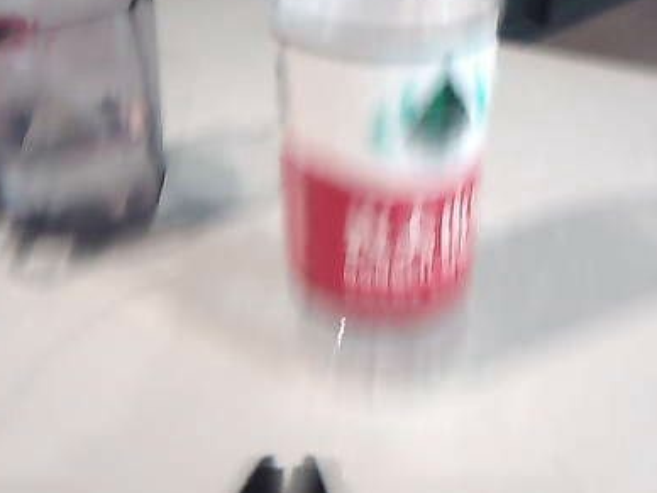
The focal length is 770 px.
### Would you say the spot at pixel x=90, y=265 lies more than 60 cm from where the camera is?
No

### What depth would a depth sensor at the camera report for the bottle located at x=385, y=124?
19.0 cm

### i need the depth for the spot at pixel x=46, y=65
27.2 cm

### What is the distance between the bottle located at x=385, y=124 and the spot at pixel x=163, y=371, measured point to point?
13.3 cm

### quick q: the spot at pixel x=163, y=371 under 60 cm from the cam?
Yes

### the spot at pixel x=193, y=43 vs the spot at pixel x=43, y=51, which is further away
The spot at pixel x=193, y=43

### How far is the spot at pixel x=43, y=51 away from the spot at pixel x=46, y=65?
0.5 cm

